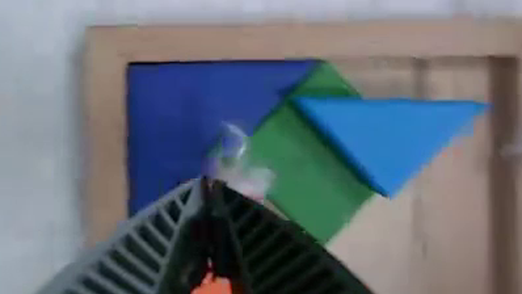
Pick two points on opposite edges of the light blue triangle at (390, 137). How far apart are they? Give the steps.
Physical size ≈ 2.4 cm
Edges: (389, 196), (391, 99)
Apparent size = √((391 − 389)² + (196 − 99)²) = 97 px
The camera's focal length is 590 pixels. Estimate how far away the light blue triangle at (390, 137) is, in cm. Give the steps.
Depth = focal length × physical size ÷ apparent size = 590 × 2.4 ÷ 97 = 14.6 cm
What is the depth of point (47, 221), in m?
0.158
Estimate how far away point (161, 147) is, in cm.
14.9
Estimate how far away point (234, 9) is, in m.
0.160
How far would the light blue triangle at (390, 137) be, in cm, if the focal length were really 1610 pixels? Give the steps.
Depth = focal length × physical size ÷ apparent size = 1610 × 2.4 ÷ 97 = 39.8 cm
